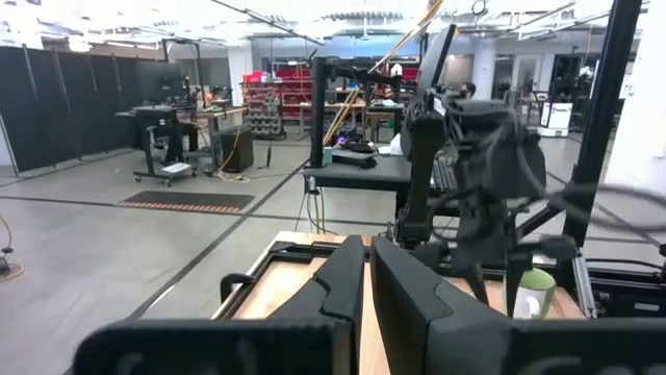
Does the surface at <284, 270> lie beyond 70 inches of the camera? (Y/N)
N
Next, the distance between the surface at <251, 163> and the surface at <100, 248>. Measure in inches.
101.9 inches
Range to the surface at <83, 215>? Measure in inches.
135.0 inches
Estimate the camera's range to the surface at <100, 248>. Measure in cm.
279.9 centimetres
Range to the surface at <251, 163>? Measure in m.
5.123 metres
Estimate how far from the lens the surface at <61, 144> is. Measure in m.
4.916 metres
